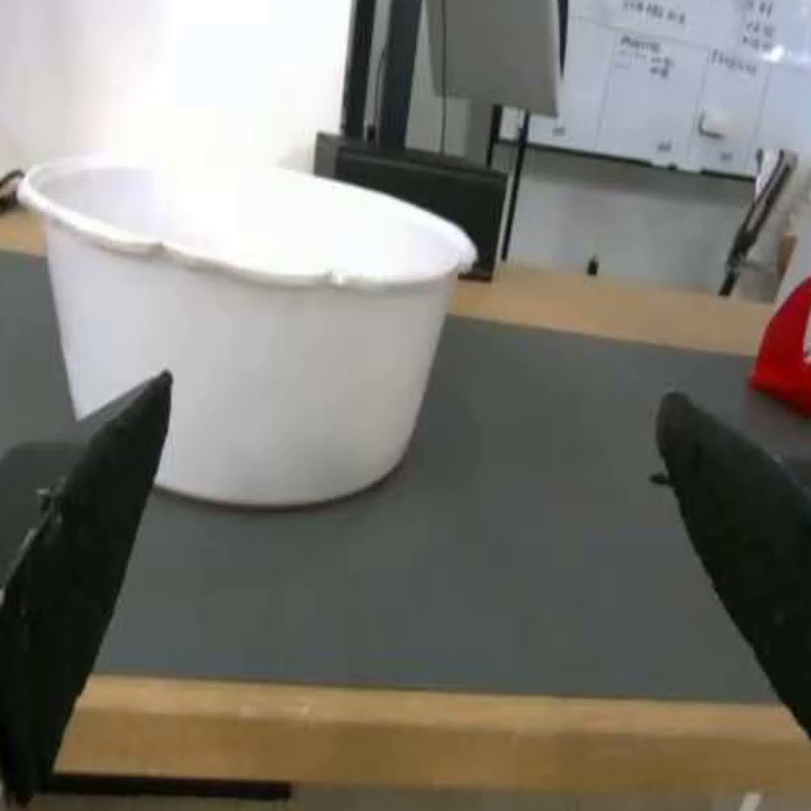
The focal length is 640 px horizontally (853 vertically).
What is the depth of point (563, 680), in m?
0.25
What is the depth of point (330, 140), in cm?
70.7
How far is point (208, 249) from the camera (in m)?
0.44
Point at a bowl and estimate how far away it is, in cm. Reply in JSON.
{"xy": [245, 332], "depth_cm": 26.2}
